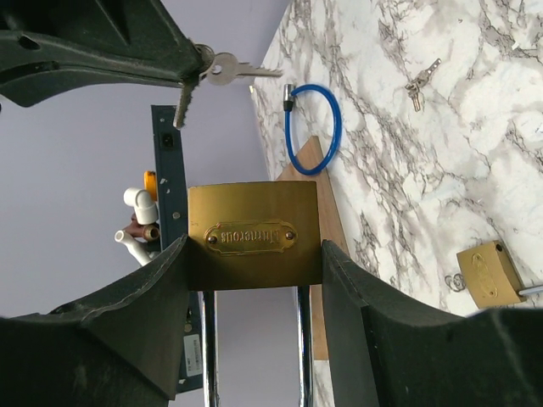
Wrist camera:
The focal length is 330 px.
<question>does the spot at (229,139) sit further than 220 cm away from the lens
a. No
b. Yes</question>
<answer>a. No</answer>
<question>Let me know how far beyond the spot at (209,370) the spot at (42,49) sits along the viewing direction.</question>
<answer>2.0 cm</answer>
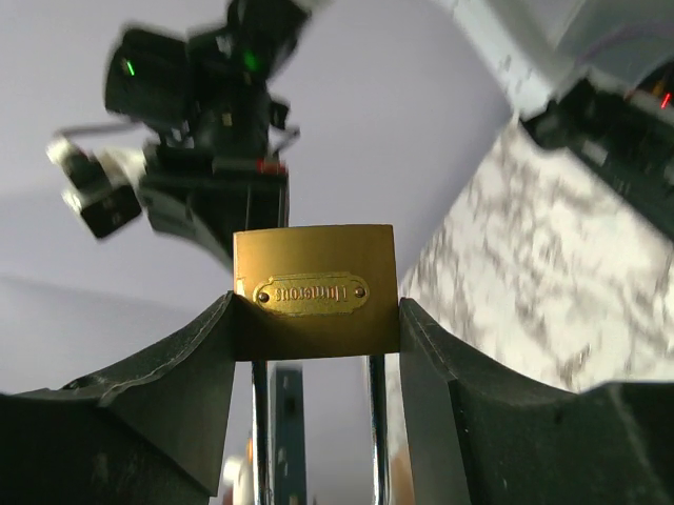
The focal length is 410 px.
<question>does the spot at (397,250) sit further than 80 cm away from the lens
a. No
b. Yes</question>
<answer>b. Yes</answer>
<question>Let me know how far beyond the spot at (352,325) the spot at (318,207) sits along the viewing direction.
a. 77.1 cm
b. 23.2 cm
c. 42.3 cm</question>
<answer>a. 77.1 cm</answer>
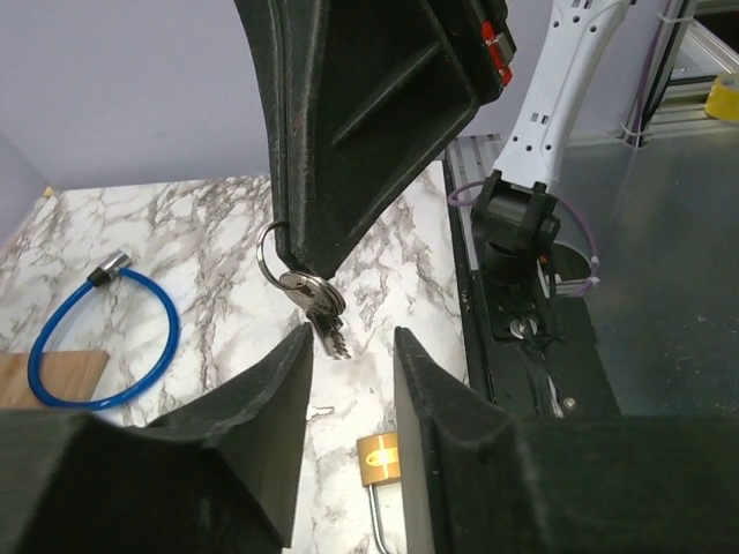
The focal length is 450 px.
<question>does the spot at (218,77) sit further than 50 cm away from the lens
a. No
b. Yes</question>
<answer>b. Yes</answer>
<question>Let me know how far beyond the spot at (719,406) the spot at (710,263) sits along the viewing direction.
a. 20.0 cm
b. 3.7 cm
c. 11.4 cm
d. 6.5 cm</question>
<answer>c. 11.4 cm</answer>
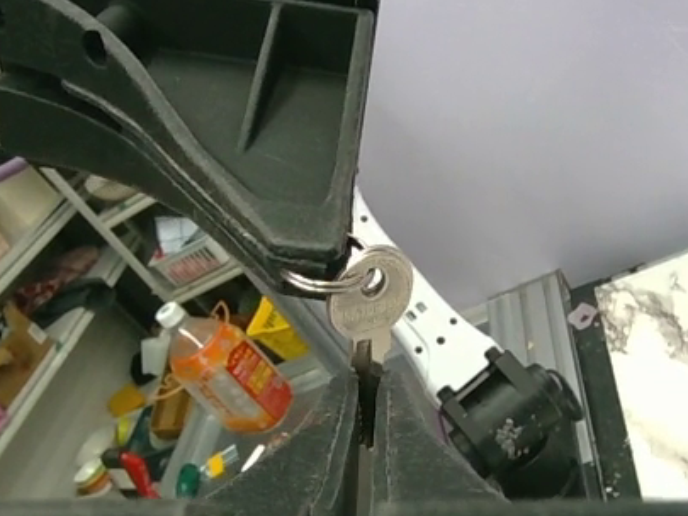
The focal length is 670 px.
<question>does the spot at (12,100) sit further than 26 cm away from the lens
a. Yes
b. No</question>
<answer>b. No</answer>
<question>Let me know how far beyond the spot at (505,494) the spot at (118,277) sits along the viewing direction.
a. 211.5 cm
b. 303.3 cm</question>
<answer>a. 211.5 cm</answer>
